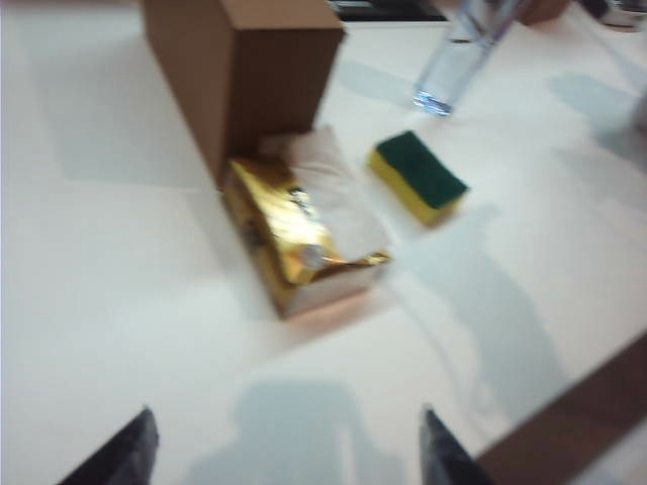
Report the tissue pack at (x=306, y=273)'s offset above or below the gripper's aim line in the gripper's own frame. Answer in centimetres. 11.6 down
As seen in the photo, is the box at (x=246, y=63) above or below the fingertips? Above.
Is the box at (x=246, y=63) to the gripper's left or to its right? left
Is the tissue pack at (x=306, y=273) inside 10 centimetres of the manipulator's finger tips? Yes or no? No.
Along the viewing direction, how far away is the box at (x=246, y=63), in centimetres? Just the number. 33.4
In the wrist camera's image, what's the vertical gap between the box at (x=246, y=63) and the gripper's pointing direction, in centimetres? 3.2 up
